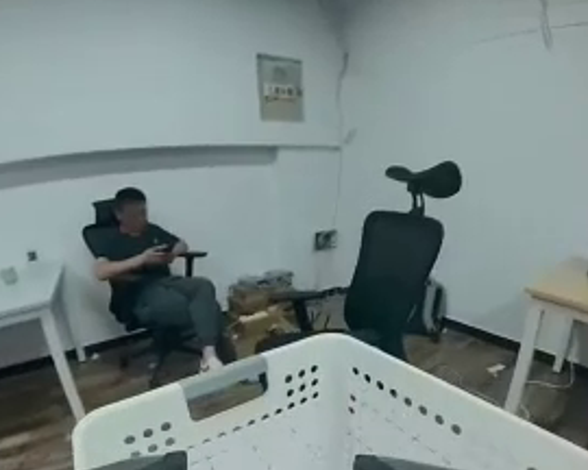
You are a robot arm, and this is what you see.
Question: Answer this for the image: the white perforated plastic basket at (478, 421) closer to the camera than pixel (140, 314)? Reply YES or NO.
Answer: YES.

Question: Along the viewing direction, how far away is pixel (484, 96)?
Answer: 2.13 m.

Question: camera distance: pixel (347, 14) less than pixel (83, 181)? Reply YES or NO.
Answer: NO.

